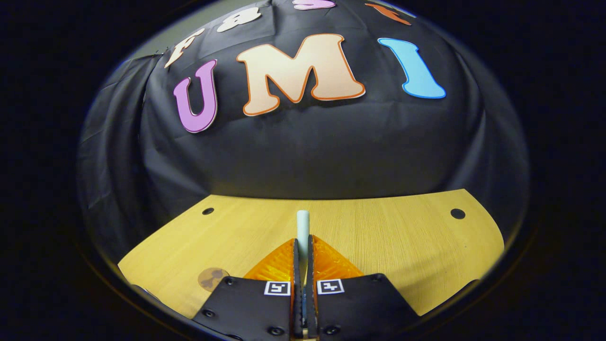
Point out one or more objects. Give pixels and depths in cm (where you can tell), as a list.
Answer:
- toothbrush (303,226): 14.0 cm
- coaster (212,278)

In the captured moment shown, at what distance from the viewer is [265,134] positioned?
0.453m

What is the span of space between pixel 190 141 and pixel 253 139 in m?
0.300

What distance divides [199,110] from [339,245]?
26.24 inches

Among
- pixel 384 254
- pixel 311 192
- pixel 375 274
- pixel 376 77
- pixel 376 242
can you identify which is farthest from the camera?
pixel 311 192

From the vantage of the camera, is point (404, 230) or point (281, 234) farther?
point (281, 234)

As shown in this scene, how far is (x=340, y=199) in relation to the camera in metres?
0.498

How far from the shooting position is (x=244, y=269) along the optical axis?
0.244 m

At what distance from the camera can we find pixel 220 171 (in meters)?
0.564

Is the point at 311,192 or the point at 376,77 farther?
the point at 311,192

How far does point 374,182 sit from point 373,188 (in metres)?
0.023

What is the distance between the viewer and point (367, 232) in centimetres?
30.9

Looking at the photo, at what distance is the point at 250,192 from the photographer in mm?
582

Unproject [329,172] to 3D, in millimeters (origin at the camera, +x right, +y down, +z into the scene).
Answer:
(81, -8, 462)

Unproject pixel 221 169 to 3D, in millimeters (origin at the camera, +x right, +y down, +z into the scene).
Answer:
(-334, -22, 560)

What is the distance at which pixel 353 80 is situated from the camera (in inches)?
12.88

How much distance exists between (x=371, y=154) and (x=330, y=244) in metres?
0.296

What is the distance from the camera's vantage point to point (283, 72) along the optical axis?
35.1 cm
